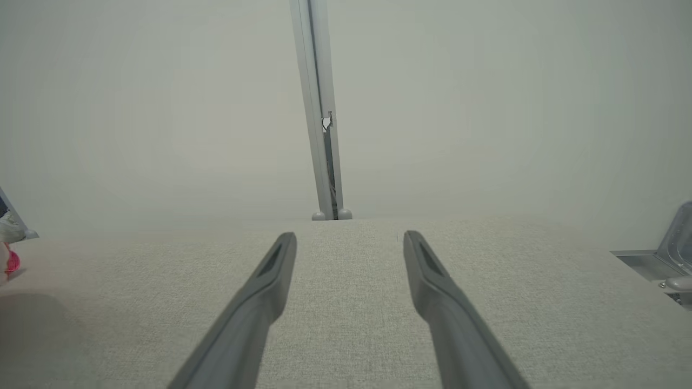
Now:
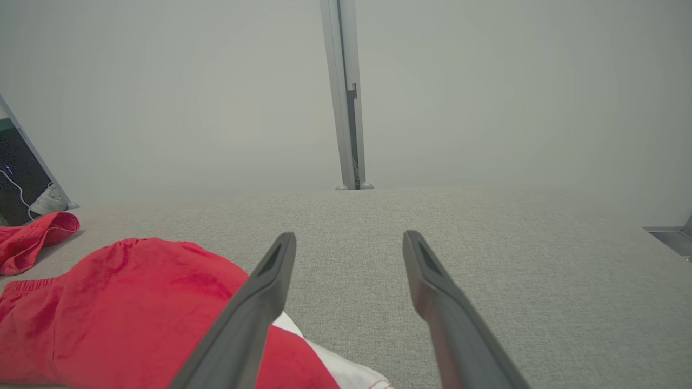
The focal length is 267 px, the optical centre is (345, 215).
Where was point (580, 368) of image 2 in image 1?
out of view
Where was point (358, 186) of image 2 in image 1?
[335, 212]
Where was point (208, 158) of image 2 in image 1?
[177, 183]
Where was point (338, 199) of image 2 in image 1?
[309, 231]
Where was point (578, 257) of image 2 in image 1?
[559, 299]
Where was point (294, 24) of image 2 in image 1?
[267, 51]
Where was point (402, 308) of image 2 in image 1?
[369, 370]
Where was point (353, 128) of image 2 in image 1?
[329, 154]
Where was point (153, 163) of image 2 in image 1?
[117, 189]
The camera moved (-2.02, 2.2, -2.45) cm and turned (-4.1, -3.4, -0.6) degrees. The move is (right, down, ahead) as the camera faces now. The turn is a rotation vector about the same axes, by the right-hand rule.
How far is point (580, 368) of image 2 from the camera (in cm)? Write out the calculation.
Same point in image 1: out of view, so can't triangulate
Depth ≈ 18.0 cm
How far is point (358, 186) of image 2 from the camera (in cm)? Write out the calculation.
Same point in image 1: (335, 212)
Lens distortion: small
Corrected for the turn = (335, 212) rotated by (4.1, 3.4, 0.6) degrees = (351, 193)
Disparity in x = 351 − 358 = -7 px, too small to triangulate
Depth ≈ 79.4 cm
